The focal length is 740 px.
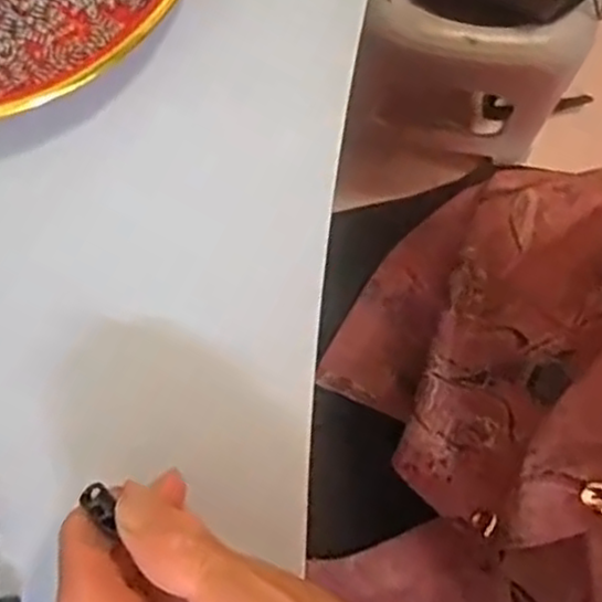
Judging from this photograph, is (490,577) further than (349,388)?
No

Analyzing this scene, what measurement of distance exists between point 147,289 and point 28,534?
111 mm

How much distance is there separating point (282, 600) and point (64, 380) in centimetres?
13.3

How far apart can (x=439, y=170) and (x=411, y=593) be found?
0.707m

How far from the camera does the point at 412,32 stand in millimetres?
749

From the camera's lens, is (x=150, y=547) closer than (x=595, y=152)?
Yes

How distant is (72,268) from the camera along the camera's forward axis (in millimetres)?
329

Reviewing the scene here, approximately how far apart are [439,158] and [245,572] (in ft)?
2.796

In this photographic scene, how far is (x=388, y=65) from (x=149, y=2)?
20.71 inches

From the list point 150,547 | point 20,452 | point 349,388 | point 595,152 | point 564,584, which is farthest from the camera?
point 595,152

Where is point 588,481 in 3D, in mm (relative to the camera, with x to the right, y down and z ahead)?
(123, 75, 345)

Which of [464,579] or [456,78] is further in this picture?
[456,78]

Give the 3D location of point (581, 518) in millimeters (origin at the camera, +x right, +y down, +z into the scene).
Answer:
(119, 90, 345)

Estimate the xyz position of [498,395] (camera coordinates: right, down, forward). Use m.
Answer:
(0.103, 0.047, 0.411)

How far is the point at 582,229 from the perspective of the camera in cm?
41.5

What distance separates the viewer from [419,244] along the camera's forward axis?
17.87 inches

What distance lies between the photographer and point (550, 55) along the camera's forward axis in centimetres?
77.5

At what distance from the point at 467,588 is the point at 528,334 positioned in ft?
0.434

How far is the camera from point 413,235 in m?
0.457

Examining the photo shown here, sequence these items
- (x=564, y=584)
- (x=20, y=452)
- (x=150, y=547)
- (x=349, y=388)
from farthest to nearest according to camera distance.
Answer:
(x=349, y=388) → (x=564, y=584) → (x=20, y=452) → (x=150, y=547)

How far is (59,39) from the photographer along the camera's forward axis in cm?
29.6

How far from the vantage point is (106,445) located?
316mm

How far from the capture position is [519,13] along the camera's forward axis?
74.4 cm
